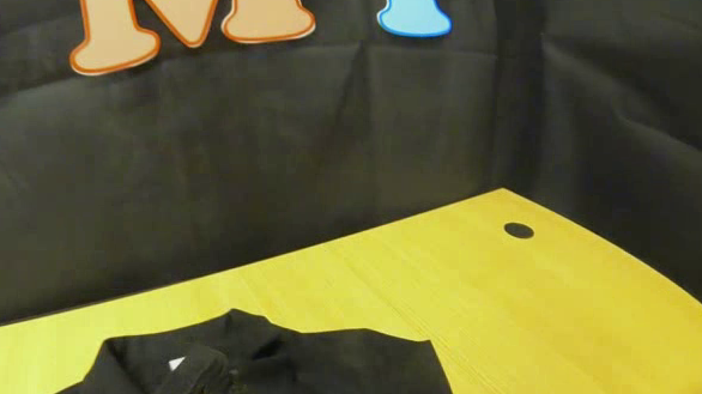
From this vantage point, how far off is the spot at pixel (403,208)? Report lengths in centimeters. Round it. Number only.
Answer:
68
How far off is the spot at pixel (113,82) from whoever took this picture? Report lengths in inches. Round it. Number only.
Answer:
15
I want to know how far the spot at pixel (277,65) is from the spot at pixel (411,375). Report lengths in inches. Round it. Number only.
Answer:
17
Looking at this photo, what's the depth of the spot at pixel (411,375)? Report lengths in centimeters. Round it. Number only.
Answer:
30
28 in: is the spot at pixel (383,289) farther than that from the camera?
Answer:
no
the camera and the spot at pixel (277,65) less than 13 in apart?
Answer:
no
